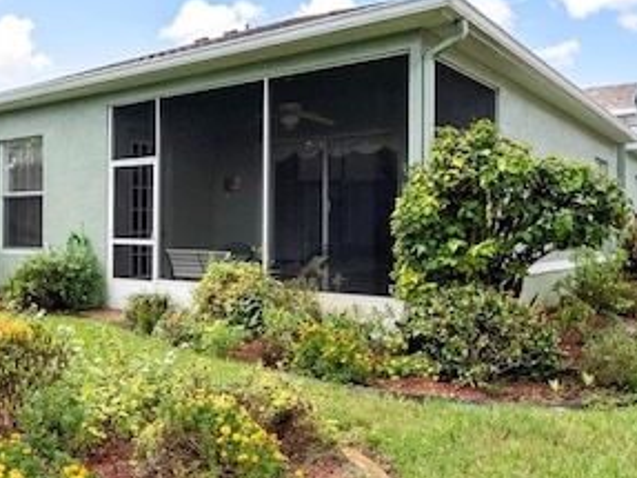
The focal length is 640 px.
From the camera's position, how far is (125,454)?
355 cm

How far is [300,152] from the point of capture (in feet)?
25.8

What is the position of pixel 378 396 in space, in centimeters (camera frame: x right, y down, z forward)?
(45, 129, 533)

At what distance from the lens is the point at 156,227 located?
29.7ft

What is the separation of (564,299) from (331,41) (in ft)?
15.9

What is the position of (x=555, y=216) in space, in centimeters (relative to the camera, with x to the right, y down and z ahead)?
(210, -20, 624)

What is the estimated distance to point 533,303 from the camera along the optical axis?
7278 millimetres

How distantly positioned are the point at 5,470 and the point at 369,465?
2054 millimetres

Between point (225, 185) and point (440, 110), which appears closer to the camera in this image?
point (440, 110)

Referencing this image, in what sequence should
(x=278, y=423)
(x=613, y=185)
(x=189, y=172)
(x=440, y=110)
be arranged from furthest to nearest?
(x=189, y=172)
(x=440, y=110)
(x=613, y=185)
(x=278, y=423)

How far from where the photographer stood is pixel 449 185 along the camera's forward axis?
6.37 metres

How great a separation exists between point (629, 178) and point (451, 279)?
12643 millimetres

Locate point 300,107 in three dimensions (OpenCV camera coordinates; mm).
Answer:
(-263, -1590, 7905)

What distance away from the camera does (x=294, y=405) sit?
389 cm

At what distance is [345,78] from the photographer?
302 inches

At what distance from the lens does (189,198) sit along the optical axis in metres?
9.52

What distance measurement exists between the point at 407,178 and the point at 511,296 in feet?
5.34

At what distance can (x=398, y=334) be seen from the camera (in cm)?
662

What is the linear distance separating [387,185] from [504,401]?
2.85m

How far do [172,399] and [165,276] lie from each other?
559cm

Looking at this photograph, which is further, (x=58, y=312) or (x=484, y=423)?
(x=58, y=312)

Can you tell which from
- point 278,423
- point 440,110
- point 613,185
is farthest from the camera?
point 440,110

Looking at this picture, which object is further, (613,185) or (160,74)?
(160,74)
